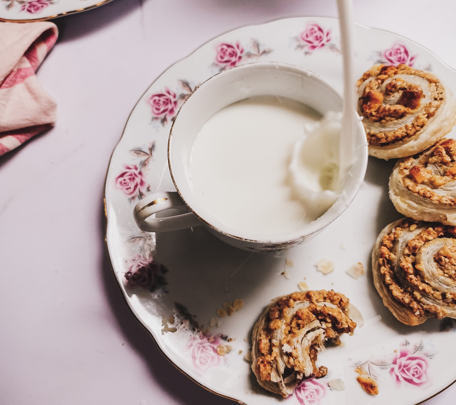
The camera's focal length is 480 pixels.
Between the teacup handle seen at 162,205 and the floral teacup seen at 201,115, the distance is 0.054 m.
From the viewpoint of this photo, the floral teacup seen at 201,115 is 0.235 m away.
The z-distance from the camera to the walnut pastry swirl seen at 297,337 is 0.232 m.
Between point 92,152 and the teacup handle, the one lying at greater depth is point 92,152.
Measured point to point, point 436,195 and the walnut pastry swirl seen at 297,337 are 0.100 m apart.
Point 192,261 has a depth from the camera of 0.256 m.
